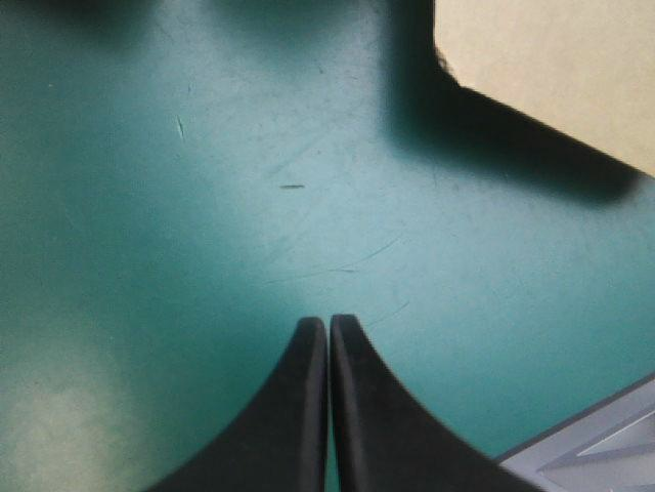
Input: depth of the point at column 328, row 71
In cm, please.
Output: Estimated at 21.6 cm.
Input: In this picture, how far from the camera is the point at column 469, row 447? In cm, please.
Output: Roughly 6.7 cm.
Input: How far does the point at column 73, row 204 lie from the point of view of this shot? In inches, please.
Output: That's 7.7 in.
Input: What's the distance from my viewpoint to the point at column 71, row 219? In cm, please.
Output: It's 19.5 cm away.
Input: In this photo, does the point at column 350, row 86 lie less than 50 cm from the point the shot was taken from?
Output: Yes.
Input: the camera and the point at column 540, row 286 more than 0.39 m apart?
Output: No.
